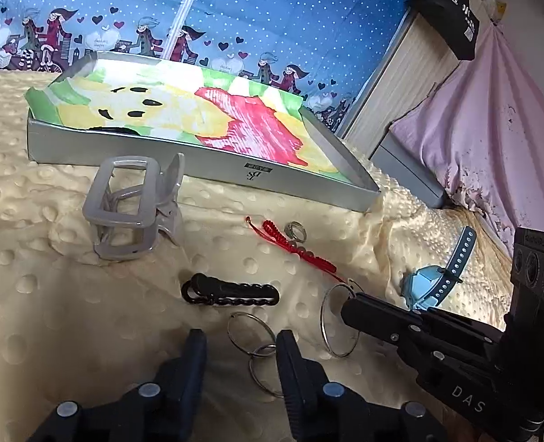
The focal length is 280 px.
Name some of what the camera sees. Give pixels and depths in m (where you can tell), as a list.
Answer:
- black hair clip [230, 294]: 0.137 m
- pink cloth [516, 143]

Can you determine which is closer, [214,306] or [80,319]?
[80,319]

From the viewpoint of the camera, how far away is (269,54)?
0.777 meters

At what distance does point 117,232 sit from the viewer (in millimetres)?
130

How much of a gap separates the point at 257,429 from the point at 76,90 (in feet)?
1.117

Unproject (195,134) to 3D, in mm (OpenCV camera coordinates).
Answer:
(-74, -90, 266)

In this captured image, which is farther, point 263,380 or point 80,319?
point 263,380

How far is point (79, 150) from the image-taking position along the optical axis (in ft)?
0.508

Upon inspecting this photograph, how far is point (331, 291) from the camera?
0.631 feet

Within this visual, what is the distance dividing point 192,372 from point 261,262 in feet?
0.330

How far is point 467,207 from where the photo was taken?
0.926 meters

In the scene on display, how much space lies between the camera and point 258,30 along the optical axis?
0.713 metres

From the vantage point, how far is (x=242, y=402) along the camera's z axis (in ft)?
0.309

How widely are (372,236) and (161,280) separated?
0.793ft

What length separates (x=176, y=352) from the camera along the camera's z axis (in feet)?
0.322

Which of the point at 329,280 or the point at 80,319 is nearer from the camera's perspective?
the point at 80,319

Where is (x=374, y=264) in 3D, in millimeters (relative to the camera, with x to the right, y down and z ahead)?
(104, 40, 266)

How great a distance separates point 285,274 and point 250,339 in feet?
0.201
